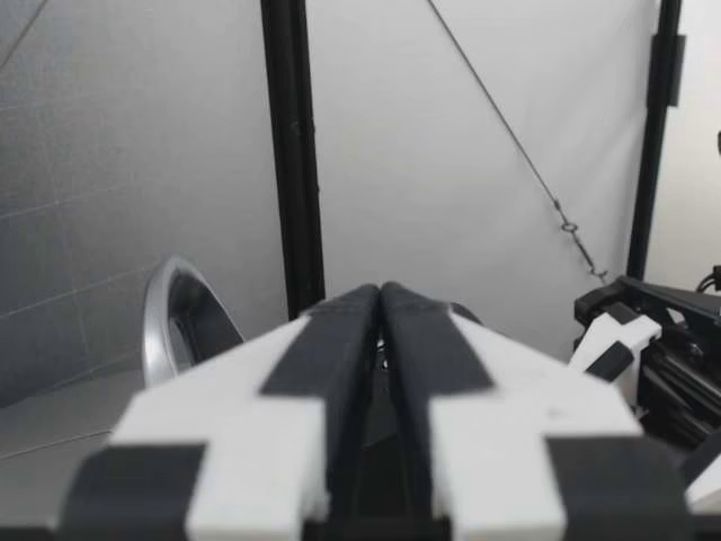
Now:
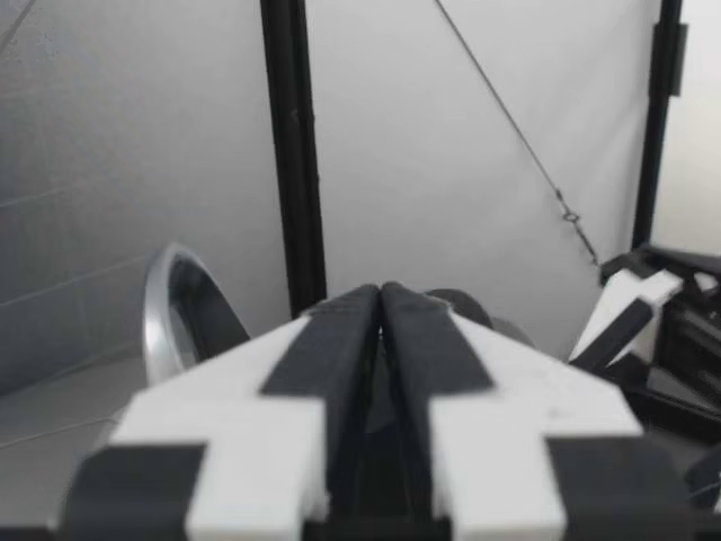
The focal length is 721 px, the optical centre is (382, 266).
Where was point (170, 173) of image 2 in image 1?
[171, 184]
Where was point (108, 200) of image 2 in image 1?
[109, 211]
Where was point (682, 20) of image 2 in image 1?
[680, 32]
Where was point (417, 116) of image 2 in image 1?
[416, 128]
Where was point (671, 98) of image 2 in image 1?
[670, 109]
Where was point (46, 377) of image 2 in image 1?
[46, 387]
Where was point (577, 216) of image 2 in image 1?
[575, 227]
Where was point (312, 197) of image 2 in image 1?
[312, 209]
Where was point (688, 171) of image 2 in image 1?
[686, 182]
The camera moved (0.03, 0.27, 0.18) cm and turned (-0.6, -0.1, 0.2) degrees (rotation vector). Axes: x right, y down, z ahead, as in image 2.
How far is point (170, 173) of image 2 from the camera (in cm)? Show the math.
In image 1: (171, 184)
Lens distortion: small
Without the rotation = (171, 184) rotated by (0.6, 0.1, -0.2) degrees = (172, 177)
Disparity in y = 177 - 173 = 4 px, too small to triangulate
Estimated depth ≈ 39.5 cm
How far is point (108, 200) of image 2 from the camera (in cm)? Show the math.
In image 1: (109, 211)
Lens distortion: small
Without the rotation = (109, 211) rotated by (0.6, 0.1, -0.2) degrees = (110, 204)
Disparity in y = 204 - 200 = 4 px, too small to triangulate
Estimated depth ≈ 37.3 cm
